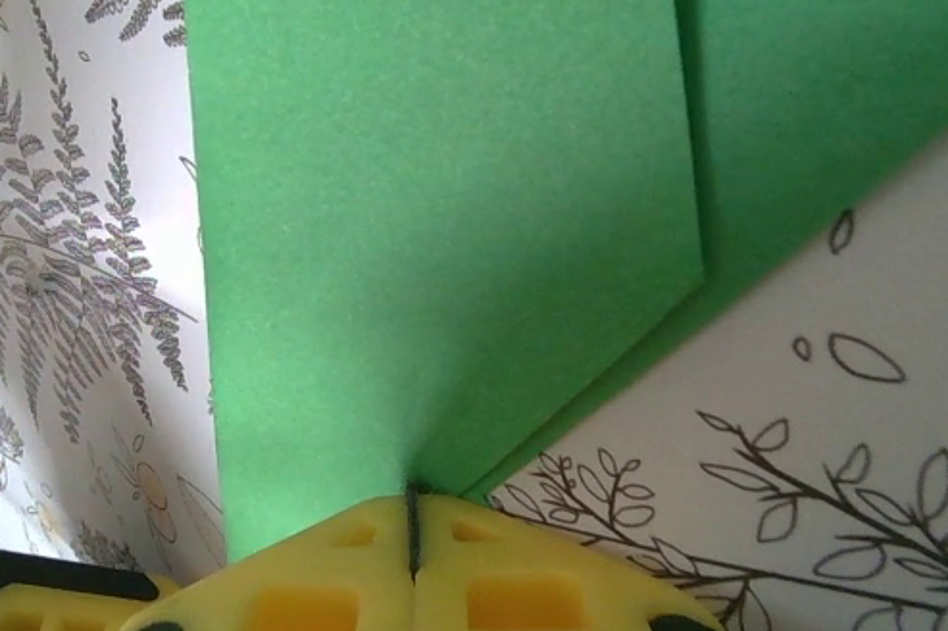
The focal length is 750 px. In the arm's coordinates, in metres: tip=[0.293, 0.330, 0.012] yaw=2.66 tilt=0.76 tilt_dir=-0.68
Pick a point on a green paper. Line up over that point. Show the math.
Green paper: at (449, 187)
Spot straight below the gripper: (424, 525)
Error right in the image ≈ 0.007 m
Error up in the image ≈ 0.045 m
Image right, in the arm's axes = (cos(yaw), sin(yaw)) = (cos(2.66), sin(2.66)) = (-0.886, 0.463)
Image up, in the arm's axes = (-sin(yaw), cos(yaw)) = (-0.463, -0.886)
Move = error right · image right + error up · image up = 0.007 · (-0.886, 0.463) + 0.045 · (-0.463, -0.886) = (-0.027, -0.037) m
Target = tip + move = (0.293, 0.330) + (-0.027, -0.037) = (0.266, 0.293) m
Distance to move = √((-0.027)² + (-0.037)²) = 0.046 m
Lined up already (within 0.02 m)? 0.046 ≥ 0.02, so no
